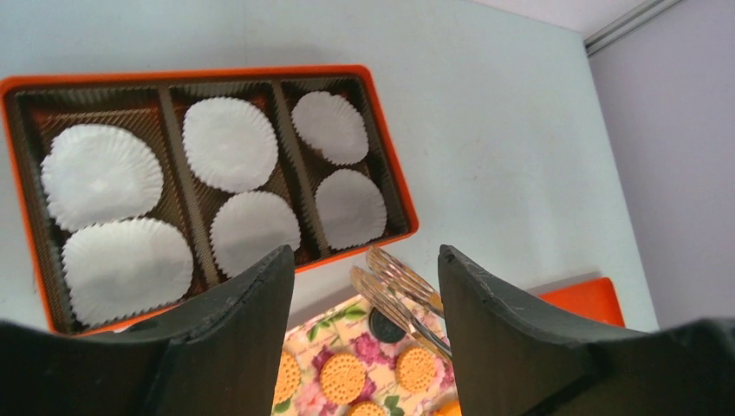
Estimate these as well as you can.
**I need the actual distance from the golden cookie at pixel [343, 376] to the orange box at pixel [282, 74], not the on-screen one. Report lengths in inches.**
12.2 in

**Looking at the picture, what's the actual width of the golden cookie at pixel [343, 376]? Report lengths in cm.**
4.6 cm

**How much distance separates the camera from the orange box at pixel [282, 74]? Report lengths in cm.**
37.7 cm

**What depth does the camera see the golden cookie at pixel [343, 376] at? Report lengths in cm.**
37.2 cm

